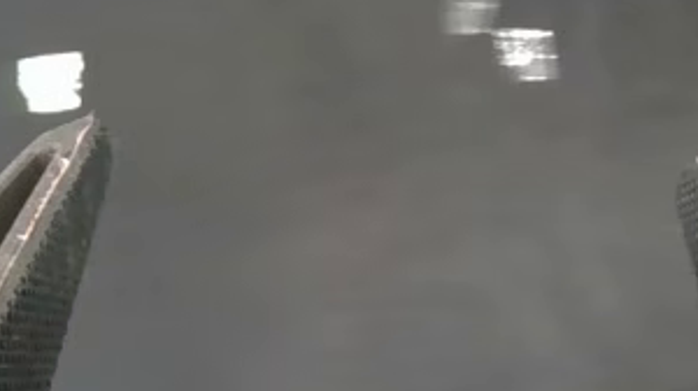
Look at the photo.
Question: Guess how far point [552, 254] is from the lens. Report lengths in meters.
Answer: Around 0.367m

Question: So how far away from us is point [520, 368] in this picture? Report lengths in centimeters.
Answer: Around 36.2cm

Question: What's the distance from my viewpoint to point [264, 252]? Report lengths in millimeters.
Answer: Around 358mm

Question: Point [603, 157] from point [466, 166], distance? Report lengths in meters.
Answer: Around 0.067m

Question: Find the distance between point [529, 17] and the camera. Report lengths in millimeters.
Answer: Around 375mm

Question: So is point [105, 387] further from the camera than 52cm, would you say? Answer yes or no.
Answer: No

